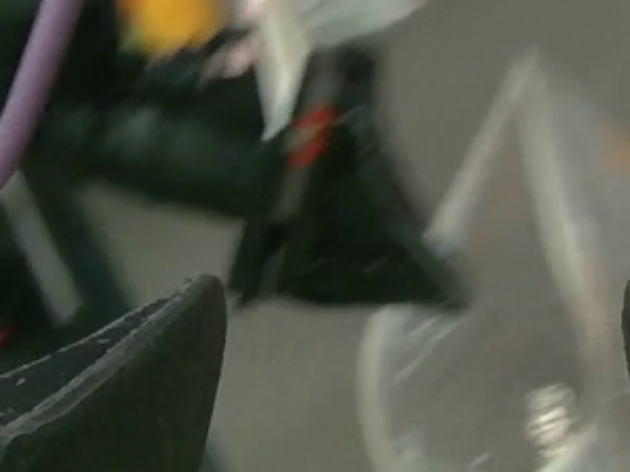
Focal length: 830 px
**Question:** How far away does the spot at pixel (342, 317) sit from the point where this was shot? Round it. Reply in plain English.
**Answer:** Estimated at 51 cm.

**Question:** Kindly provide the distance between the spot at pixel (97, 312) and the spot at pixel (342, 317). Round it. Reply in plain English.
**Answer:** Around 18 cm.

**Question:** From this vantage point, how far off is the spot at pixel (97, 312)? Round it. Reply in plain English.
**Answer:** The depth is 59 cm.

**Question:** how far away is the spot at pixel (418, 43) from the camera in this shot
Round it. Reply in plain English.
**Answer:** Around 59 cm.

